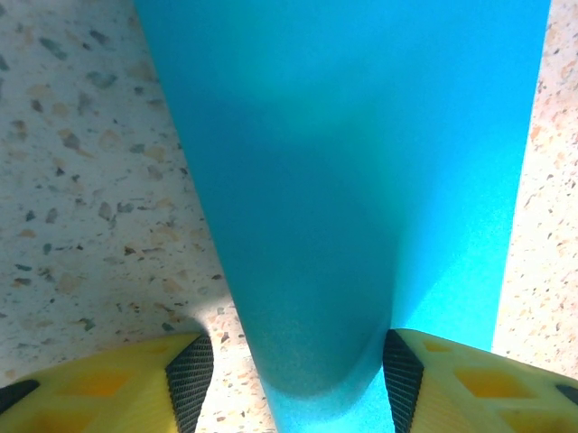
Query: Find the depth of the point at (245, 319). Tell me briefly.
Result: The point at (245, 319) has a depth from the camera of 9.1 centimetres.
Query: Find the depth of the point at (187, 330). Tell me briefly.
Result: The point at (187, 330) has a depth from the camera of 8.7 centimetres.
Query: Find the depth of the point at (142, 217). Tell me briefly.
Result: The point at (142, 217) has a depth from the camera of 7.1 centimetres.
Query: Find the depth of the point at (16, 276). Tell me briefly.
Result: The point at (16, 276) has a depth from the camera of 6.7 centimetres.
